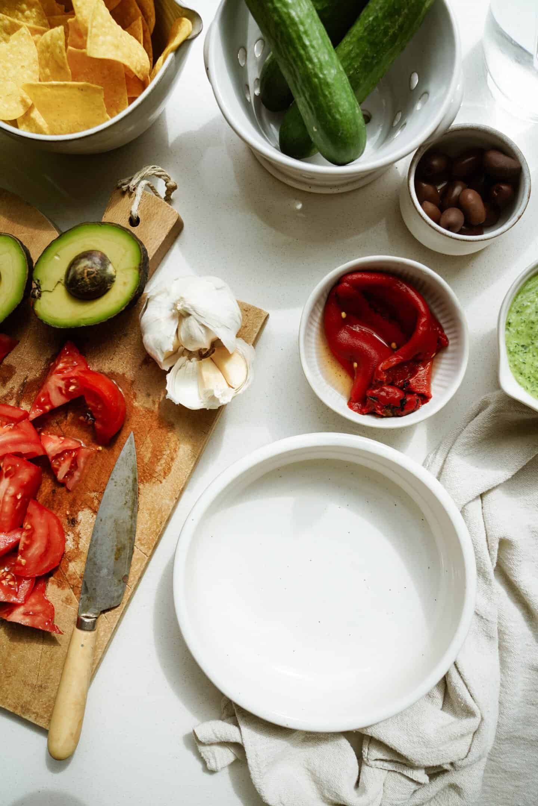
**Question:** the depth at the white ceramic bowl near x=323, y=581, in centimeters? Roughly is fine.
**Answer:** 58

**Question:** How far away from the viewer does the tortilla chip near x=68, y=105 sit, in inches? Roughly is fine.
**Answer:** 20

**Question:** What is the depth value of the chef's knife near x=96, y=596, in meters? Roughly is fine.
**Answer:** 0.55

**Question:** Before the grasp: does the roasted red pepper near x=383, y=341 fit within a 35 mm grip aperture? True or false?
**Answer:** False

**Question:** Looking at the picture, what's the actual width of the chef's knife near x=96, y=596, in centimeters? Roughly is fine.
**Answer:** 3

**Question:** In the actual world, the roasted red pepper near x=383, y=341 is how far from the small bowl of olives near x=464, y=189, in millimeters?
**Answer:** 115

